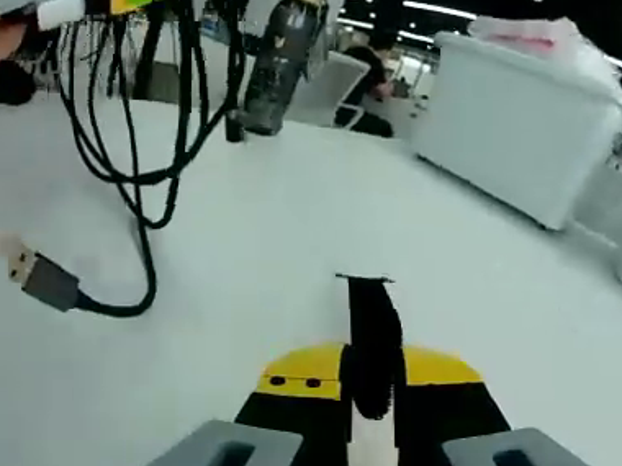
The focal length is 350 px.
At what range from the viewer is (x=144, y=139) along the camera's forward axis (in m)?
0.34

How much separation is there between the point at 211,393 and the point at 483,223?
0.45m

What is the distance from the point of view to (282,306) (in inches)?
7.81

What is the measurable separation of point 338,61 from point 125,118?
1223 mm

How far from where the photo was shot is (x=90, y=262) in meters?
0.17

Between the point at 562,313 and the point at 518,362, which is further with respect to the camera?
the point at 562,313

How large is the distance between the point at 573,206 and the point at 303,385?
2.009 ft

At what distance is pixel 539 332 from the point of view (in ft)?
0.77

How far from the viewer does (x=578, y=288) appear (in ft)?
1.10

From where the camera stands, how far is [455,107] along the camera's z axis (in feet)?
2.00

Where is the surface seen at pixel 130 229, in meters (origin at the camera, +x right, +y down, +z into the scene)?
(-0.121, 0.002, 0.209)

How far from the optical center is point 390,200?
419mm

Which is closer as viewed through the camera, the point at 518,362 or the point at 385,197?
the point at 518,362

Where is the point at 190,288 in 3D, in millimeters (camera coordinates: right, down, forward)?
(-68, 32, 186)

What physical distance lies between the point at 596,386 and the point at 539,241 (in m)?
0.34

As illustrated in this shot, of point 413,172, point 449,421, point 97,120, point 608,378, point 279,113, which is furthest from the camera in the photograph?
point 413,172

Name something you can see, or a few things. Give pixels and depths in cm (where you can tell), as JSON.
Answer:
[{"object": "black Velcro strap", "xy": [369, 334]}, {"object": "white desktop", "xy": [526, 326], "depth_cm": 23.9}, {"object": "dark water bottle", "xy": [283, 56]}, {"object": "USB plug", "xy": [43, 275]}, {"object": "black data cable", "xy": [157, 139]}]

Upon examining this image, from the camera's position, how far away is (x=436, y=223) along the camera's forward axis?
0.40 metres
